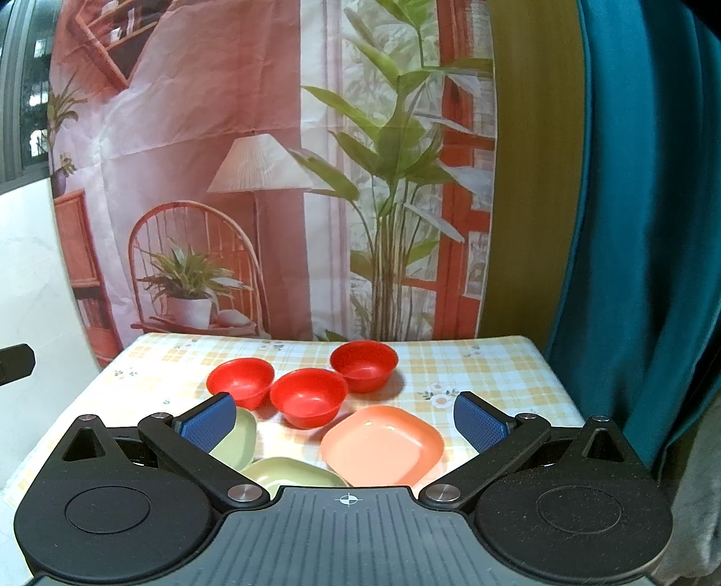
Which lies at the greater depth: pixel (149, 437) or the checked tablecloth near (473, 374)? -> Looks like the checked tablecloth near (473, 374).
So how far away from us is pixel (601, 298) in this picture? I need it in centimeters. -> I'd estimate 50.1 centimeters.
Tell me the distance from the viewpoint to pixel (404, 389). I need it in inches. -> Close to 22.8 inches.
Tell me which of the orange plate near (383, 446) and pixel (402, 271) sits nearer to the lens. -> The orange plate near (383, 446) is closer.
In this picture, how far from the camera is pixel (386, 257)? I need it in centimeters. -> The depth is 71.6 centimeters.
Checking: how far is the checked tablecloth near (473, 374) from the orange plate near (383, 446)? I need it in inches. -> roughly 9.8 inches
